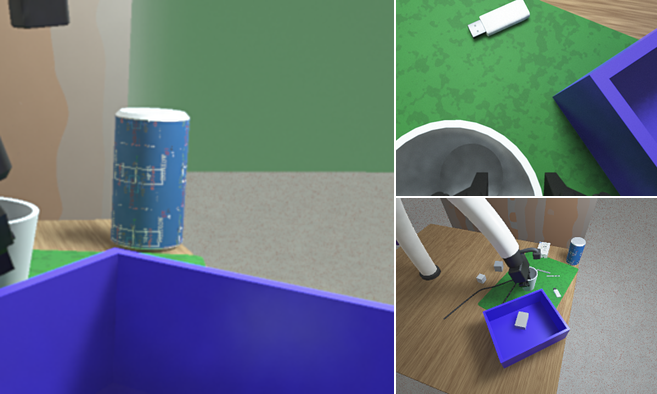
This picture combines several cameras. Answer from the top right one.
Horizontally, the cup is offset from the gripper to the left.
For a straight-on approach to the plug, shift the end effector 0.7 cm to the left and 9.4 cm up.
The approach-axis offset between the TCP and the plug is 9.5 cm.
